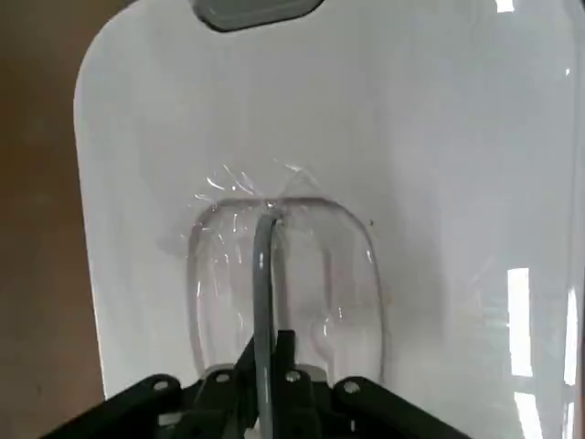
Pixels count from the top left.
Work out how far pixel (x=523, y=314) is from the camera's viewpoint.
Roughly 16.1 cm.
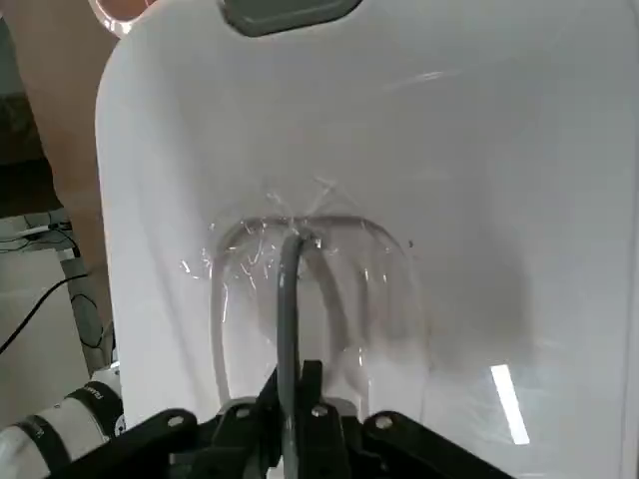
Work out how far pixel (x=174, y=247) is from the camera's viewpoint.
Roughly 18.8 cm.
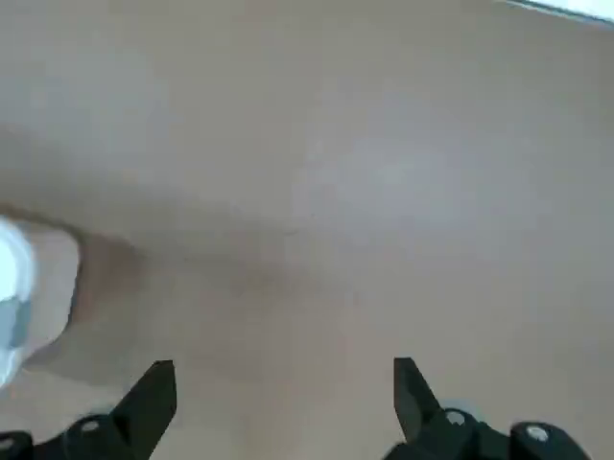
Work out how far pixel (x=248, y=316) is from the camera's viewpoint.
Roughly 57.8 cm.
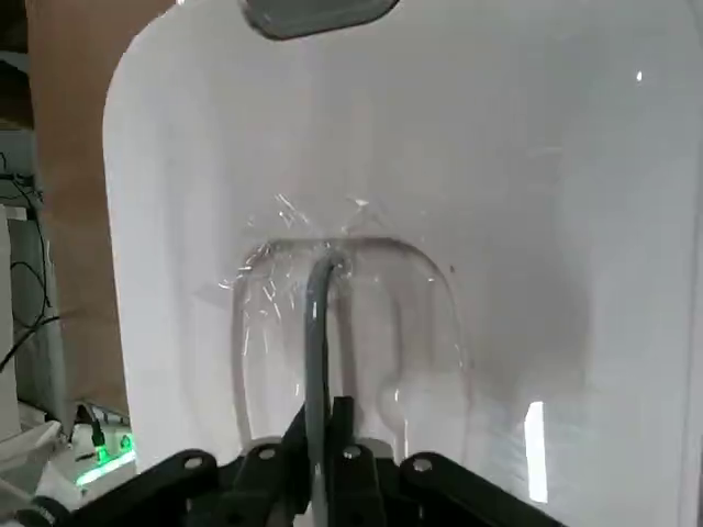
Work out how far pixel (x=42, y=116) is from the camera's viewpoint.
Roughly 60.6 cm.
